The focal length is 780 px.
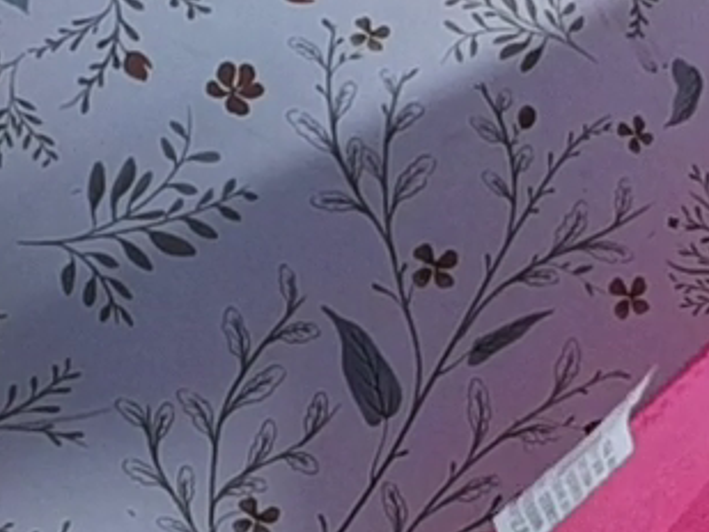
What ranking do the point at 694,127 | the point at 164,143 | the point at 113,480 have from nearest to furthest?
1. the point at 113,480
2. the point at 164,143
3. the point at 694,127

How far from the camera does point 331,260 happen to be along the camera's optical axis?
8.72 inches

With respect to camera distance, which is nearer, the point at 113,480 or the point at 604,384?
the point at 113,480

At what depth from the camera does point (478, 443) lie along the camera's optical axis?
0.710 feet

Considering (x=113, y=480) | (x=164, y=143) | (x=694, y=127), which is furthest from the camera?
(x=694, y=127)

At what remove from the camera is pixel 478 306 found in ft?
0.736

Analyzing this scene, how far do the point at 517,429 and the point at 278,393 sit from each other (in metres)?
0.069

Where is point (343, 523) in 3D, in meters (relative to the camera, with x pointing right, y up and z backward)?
(-0.003, -0.071, -0.207)

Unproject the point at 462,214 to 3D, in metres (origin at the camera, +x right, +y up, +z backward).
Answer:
(0.032, 0.015, -0.230)

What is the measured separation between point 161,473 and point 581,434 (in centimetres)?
12.0

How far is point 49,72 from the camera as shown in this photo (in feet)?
0.727

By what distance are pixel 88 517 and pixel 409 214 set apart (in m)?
0.125

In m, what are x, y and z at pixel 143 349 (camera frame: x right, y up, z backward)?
(-0.058, -0.023, -0.210)

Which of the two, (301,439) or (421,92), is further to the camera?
(421,92)

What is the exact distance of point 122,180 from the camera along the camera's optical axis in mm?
218

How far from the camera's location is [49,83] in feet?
0.724

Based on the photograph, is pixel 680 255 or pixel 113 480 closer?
pixel 113 480

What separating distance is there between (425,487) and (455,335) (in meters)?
0.044

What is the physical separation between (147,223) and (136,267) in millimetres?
13

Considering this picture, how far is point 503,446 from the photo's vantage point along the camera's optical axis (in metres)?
0.217

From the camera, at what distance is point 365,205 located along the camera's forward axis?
226mm

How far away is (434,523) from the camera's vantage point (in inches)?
8.28

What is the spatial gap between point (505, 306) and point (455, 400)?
0.031 metres
